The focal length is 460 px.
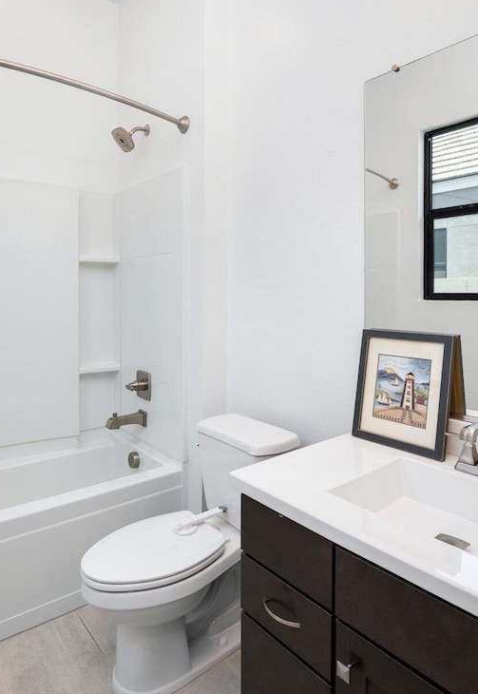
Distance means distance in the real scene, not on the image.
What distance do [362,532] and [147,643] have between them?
1017 mm

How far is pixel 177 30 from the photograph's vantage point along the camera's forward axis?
81.9 inches

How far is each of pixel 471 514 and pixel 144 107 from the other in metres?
1.91

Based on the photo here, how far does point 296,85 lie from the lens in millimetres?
1662

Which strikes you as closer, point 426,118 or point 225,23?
point 426,118

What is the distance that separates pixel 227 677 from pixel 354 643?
0.95 m

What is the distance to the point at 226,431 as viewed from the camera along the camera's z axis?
1.69 meters

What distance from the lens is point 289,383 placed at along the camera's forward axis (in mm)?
1781

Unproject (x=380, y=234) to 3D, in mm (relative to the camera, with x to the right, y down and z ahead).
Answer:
(431, -345, 1408)

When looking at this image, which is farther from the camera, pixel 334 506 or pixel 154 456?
pixel 154 456

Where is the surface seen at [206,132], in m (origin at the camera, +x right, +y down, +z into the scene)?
(-0.14, -0.93, 1.95)

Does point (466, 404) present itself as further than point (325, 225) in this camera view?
No

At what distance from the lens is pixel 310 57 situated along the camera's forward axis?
5.26ft

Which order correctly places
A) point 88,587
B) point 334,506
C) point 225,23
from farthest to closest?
1. point 225,23
2. point 88,587
3. point 334,506

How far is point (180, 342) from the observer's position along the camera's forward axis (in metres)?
2.10

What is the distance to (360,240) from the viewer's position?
148cm

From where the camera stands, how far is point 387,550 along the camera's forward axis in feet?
2.64

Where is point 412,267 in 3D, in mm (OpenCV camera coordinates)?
(497, -229, 1329)

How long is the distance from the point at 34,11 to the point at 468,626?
3.02 meters

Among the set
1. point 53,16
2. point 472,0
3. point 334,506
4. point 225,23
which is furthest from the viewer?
point 53,16

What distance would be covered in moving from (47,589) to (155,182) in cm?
184

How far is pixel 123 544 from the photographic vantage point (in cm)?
152

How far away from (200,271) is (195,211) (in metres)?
0.27
